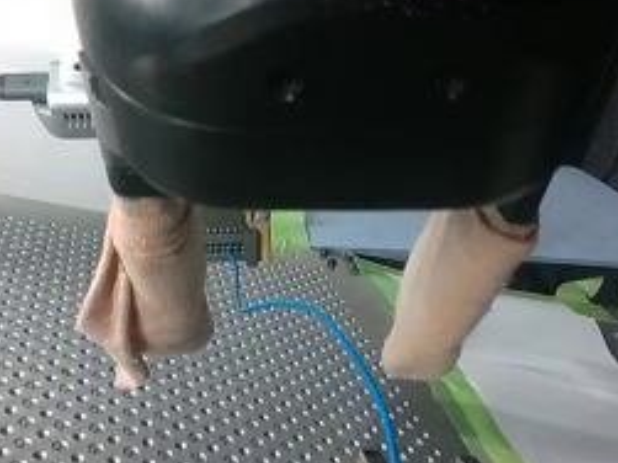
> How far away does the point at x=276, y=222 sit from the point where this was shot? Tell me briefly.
About 874mm from the camera.
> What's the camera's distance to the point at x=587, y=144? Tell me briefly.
1331mm, roughly.
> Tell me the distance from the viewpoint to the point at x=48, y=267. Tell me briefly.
Approximately 626mm.
